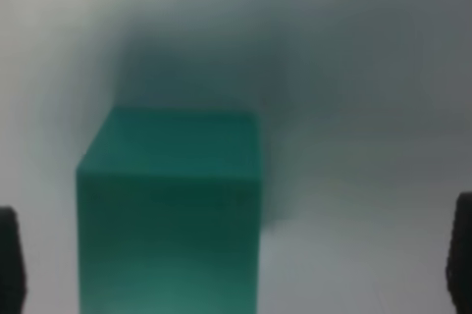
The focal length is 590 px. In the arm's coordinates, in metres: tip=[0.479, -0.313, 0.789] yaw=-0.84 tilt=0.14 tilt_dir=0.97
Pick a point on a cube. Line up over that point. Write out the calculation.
Cube: at (170, 211)
Spot straight below the gripper: (228, 207)
Error right in the picture ≈ -0.013 m
Error up in the picture ≈ -0.001 m
Picture right, in the arm's axes = (cos(yaw), sin(yaw)) = (cos(-0.84), sin(-0.84)) = (0.667, -0.745)
Picture up, in the arm's axes = (-sin(yaw), cos(yaw)) = (0.745, 0.667)
Move = error right × picture right + error up × picture up = -0.013 × (0.667, -0.745) + (-0.001) × (0.745, 0.667) = (-0.009, 0.009) m
Target = tip + move = (0.479, -0.313) + (-0.009, 0.009) = (0.470, -0.304) m
Distance to move = √((-0.009)² + 0.009²) = 0.013 m
Lined up before moving (within 0.02 m)? 0.013 < 0.02, so yes
